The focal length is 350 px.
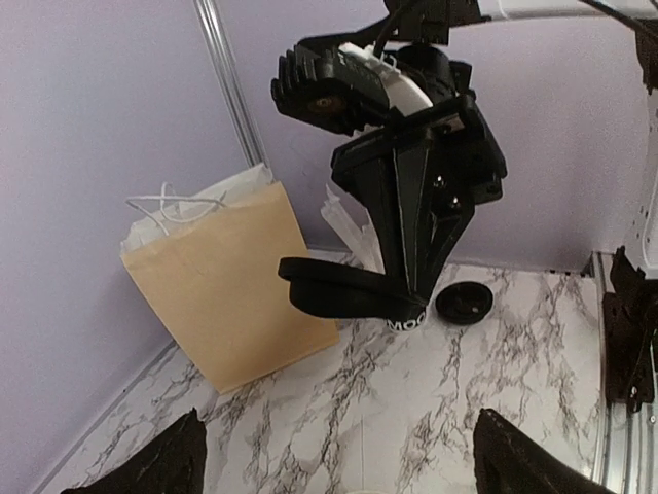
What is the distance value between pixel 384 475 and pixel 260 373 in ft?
0.808

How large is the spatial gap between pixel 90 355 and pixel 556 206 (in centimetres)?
87.9

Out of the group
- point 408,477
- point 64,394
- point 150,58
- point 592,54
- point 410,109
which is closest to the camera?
point 410,109

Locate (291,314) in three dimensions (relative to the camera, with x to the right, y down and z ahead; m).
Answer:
(-0.060, 0.083, 0.470)

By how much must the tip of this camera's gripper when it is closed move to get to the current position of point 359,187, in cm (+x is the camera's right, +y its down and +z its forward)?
(1.3, -9.1, 10.5)

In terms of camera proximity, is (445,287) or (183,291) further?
(445,287)

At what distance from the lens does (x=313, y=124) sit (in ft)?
0.546

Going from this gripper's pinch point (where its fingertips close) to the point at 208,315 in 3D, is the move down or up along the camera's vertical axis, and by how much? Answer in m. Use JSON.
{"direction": "down", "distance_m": 0.025}

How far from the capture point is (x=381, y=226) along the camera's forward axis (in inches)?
7.19

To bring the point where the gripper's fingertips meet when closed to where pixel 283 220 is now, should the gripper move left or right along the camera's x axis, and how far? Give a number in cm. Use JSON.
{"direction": "left", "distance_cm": 6.3}

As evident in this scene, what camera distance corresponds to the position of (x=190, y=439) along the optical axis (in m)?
0.083

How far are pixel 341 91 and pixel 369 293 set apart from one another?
0.095 metres

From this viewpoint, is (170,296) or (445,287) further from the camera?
(445,287)

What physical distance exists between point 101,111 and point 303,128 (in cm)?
41.7

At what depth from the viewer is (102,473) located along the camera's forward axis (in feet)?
1.269

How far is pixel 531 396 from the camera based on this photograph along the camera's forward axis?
35.9cm

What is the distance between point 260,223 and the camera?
15.60 inches

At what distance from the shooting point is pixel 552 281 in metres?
0.503

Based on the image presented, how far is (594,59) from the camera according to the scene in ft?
1.186

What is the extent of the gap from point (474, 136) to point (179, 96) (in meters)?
0.650

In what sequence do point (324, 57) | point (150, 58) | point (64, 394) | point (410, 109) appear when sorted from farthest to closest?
point (150, 58), point (64, 394), point (410, 109), point (324, 57)

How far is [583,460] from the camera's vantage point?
0.268 meters

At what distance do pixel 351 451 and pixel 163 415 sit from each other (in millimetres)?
316

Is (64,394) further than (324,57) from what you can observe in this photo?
Yes

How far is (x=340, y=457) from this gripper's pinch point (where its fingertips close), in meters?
0.334

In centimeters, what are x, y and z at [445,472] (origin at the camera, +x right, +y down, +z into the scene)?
(12.1, 24.1, 31.8)

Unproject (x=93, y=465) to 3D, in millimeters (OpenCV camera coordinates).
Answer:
(-398, 347, 400)
